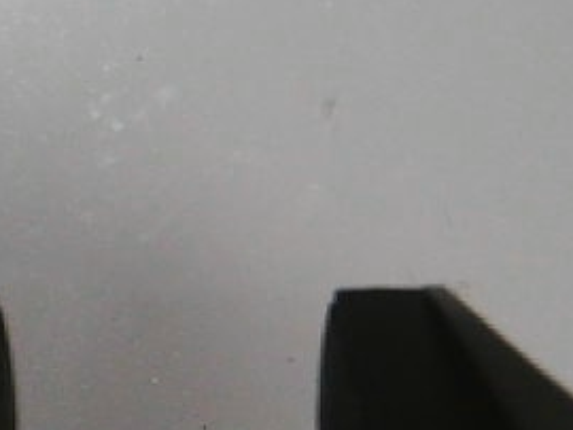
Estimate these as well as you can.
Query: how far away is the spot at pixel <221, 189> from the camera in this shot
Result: 297 mm
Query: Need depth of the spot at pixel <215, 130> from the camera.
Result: 303 mm
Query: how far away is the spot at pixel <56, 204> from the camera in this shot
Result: 290 mm
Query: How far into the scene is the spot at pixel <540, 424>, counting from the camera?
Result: 91 mm
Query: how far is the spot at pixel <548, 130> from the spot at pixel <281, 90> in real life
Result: 77 mm
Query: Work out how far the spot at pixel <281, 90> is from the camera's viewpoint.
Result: 309 mm
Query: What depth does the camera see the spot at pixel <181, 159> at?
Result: 299 mm
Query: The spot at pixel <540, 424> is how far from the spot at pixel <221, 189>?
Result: 211 mm
